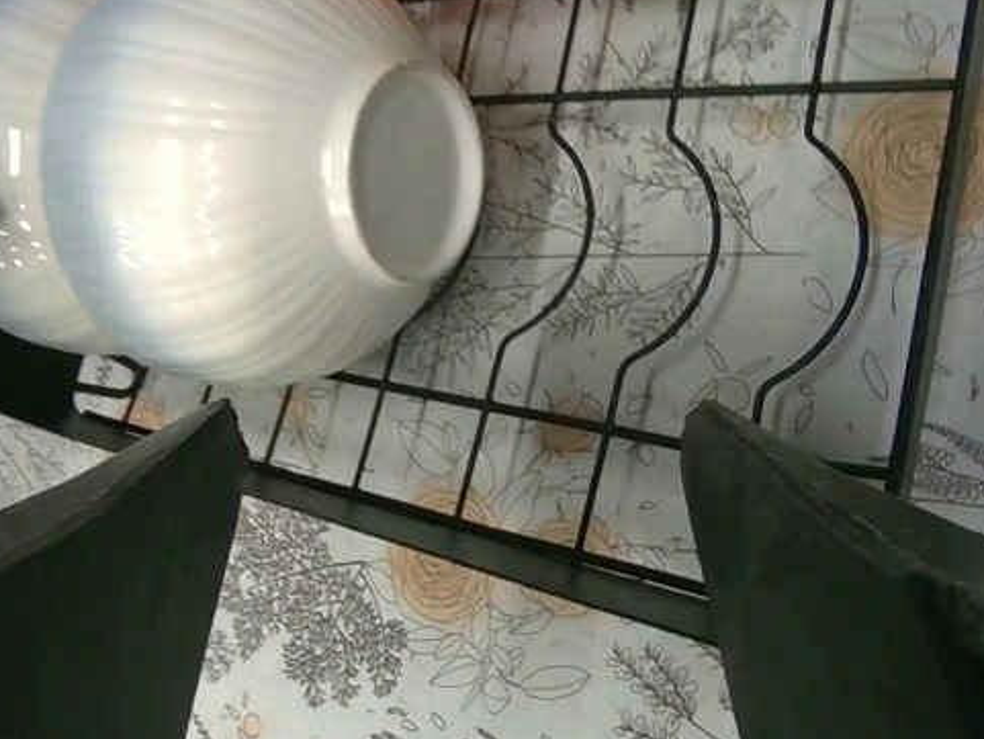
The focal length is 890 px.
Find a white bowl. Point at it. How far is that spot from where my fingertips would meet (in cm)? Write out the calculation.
Where the fingertips would meet: at (459, 422), depth ≈ 14.9 cm
White bowl: at (260, 134), depth ≈ 18.8 cm
Forward = object depth - fingertip depth = 18.8 - 14.9 = 3.9 cm
Right of the fingertips ≈ -4.2 cm
Down from the fingertips ≈ -5.6 cm
Straight-line distance = √(forward² + right² + down²) = √(3.9² + (-4.2)² + (-5.6)²) = 8.0 cm
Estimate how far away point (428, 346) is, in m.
0.285
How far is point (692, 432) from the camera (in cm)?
14.4
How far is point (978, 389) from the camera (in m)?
0.204
